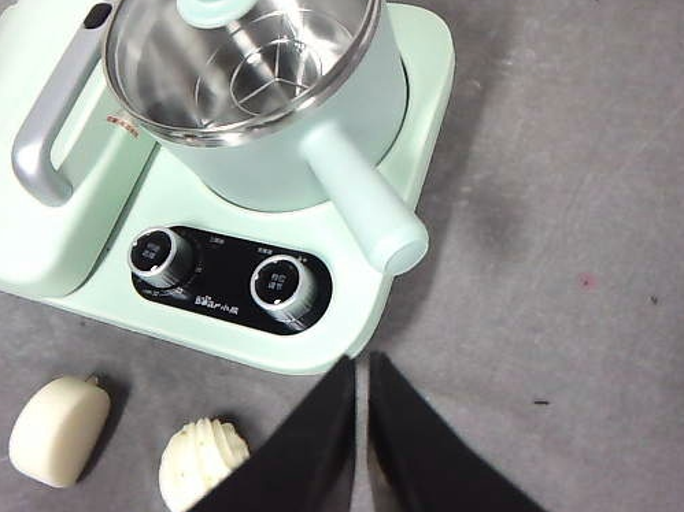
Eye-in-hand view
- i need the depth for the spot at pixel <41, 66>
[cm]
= 43.9
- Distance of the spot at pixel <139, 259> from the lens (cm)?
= 37.2
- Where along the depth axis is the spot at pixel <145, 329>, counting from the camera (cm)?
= 37.9
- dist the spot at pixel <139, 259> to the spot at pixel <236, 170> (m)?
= 0.087
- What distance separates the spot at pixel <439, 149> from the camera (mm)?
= 429
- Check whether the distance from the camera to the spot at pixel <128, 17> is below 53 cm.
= Yes
